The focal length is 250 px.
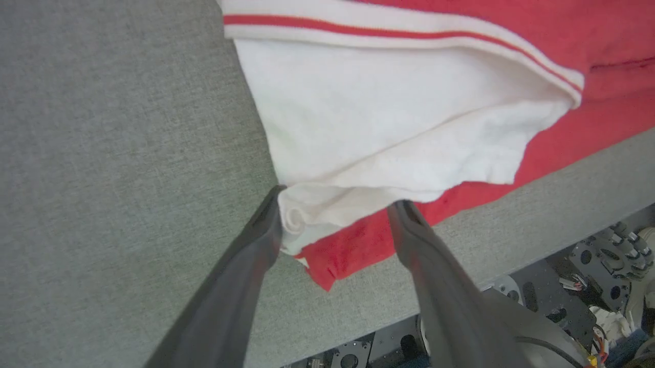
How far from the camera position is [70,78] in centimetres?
10.9

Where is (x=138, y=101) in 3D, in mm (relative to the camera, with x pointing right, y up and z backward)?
(-87, 34, -114)

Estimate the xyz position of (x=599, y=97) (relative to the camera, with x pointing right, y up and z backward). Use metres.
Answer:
(0.161, 0.045, -0.138)

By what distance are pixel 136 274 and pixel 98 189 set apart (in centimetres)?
4.6

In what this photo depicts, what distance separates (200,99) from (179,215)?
58 millimetres

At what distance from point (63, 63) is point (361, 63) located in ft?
0.452

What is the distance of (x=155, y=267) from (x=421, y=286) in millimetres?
127

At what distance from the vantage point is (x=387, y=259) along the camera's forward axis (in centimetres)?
14.4

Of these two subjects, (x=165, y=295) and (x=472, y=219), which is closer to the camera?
(x=165, y=295)

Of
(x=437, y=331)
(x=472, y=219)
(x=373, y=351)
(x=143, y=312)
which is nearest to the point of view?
(x=437, y=331)

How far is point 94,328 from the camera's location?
0.408 feet

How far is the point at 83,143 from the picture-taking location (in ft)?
0.370

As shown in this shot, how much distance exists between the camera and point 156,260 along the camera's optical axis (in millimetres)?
124

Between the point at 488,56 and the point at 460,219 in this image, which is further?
the point at 460,219

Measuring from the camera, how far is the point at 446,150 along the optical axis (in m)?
0.112

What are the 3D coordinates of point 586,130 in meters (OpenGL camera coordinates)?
(0.158, 0.026, -0.143)

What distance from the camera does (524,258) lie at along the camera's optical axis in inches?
6.47

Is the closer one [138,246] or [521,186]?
[138,246]

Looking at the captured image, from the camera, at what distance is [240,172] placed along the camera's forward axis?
0.124 meters

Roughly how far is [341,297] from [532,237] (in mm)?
134

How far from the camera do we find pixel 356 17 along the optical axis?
4.41 inches

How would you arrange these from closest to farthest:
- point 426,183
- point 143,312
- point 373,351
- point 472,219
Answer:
point 426,183 → point 143,312 → point 472,219 → point 373,351

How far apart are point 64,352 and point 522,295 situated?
596 mm
